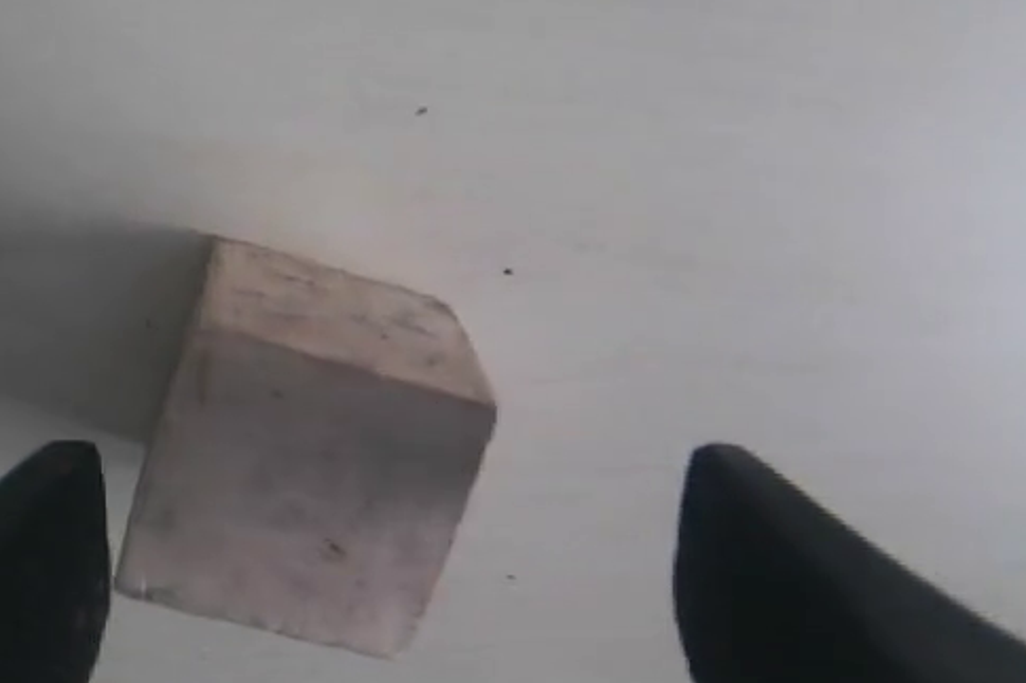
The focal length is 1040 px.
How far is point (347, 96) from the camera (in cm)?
15.3
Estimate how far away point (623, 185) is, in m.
0.162
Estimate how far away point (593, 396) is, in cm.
17.2
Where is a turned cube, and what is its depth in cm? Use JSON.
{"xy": [316, 451], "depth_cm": 12.4}
